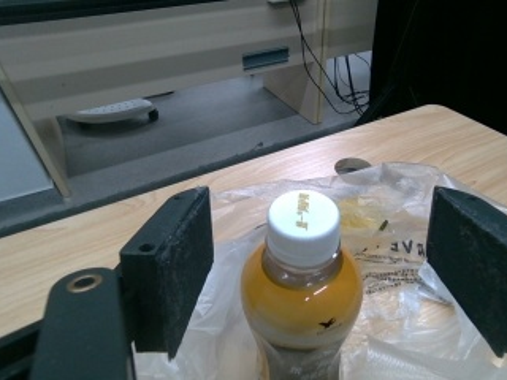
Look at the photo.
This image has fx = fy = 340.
Input: Edge to edge, how wide is the white cap? Tell me briefly.
Output: Looks like 2.8 cm.
Input: What's the camera's distance to the white cap? Answer in a sentence.
Output: Its depth is about 13.7 cm.
